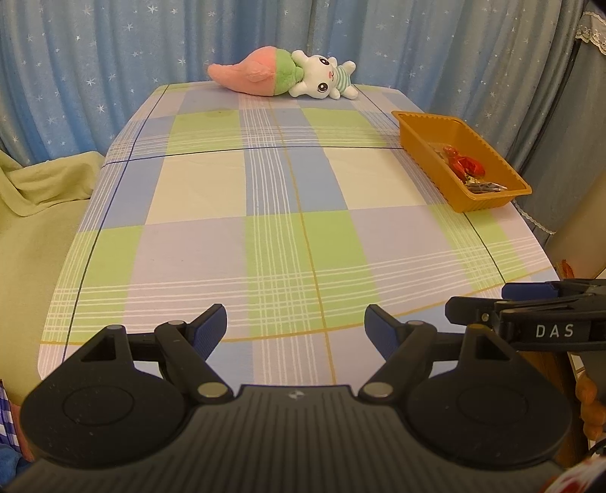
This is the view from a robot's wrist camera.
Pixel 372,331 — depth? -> Somewhere near 12 cm.
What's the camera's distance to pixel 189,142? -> 50 cm, roughly.
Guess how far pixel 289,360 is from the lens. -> 27 cm, roughly.
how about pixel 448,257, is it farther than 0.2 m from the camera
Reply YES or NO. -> YES
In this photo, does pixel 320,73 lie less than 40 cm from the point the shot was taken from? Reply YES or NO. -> NO
